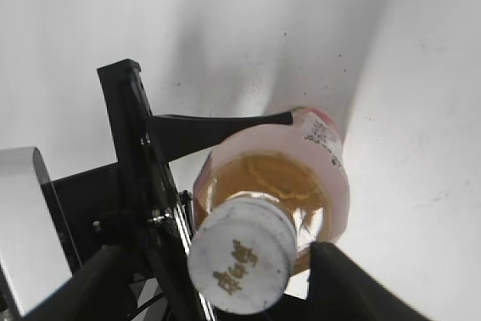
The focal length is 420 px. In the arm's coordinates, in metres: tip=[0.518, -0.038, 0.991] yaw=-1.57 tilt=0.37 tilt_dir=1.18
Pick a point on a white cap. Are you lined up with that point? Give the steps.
White cap: at (243, 250)
Spot straight below the gripper: (217, 275)
Gap right in the picture ≈ 0.010 m
Gap up in the picture ≈ 0.014 m
Picture right, in the arm's axes = (cos(yaw), sin(yaw)) = (cos(-1.57), sin(-1.57)) = (0.001, -1.000)
Picture up, in the arm's axes = (-sin(yaw), cos(yaw)) = (1.000, 0.001)
Move = gap right × picture right + gap up × picture up = 0.010 × (0.001, -1.000) + 0.014 × (1.000, 0.001) = (0.014, -0.010) m
Target = tip + move = (0.518, -0.038) + (0.014, -0.010) = (0.532, -0.048) m
Length of the move = √(0.014² + (-0.010)²) = 0.017 m
Lined up (within 0.02 m)? 0.017 < 0.02, so yes
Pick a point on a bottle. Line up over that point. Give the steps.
Bottle: at (271, 190)
Spot straight below the gripper: (217, 275)
Gap right in the picture ≈ 0.010 m
Gap up in the picture ≈ 0.020 m
Picture right, in the arm's axes = (cos(yaw), sin(yaw)) = (cos(-1.57), sin(-1.57)) = (0.001, -1.000)
Picture up, in the arm's axes = (-sin(yaw), cos(yaw)) = (1.000, 0.001)
Move = gap right × picture right + gap up × picture up = 0.010 × (0.001, -1.000) + 0.020 × (1.000, 0.001) = (0.020, -0.010) m
Target = tip + move = (0.518, -0.038) + (0.020, -0.010) = (0.538, -0.048) m
Length of the move = √(0.020² + (-0.010)²) = 0.022 m
Lined up already (within 0.02 m)? 0.022 ≥ 0.02, so no
